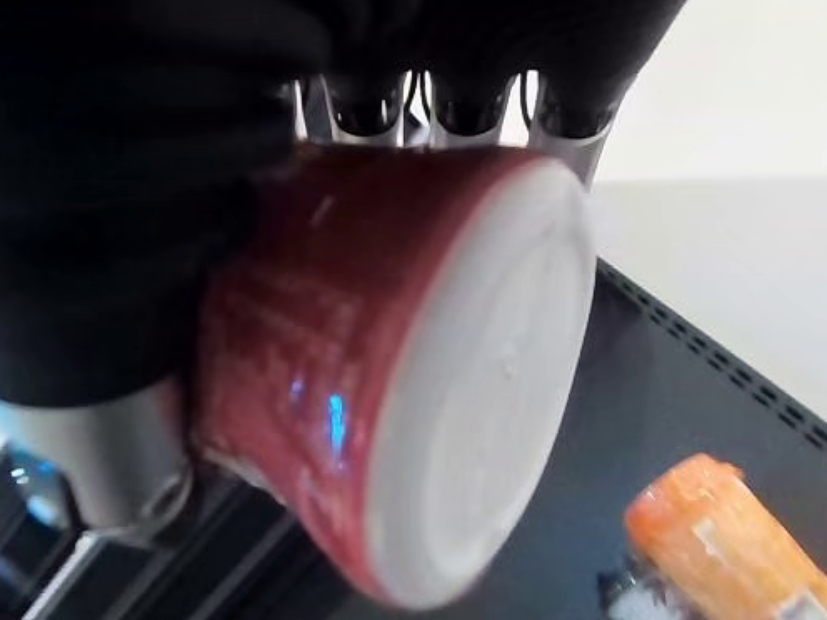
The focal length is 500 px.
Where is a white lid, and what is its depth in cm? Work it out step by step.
Pixel: (482, 379)
Edge pixels: (399, 604), (564, 166)
Apparent size = sqrt((564 - 399)^2 + (604 - 166)^2) = 468 px
Physical size: about 6.8 cm
Distance from the camera = focal length * physical size / apparent size = 500 * 6.8 / 468 = 7.3 cm
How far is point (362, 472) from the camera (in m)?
0.061
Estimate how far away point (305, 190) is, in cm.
7.3
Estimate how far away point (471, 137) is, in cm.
12.1
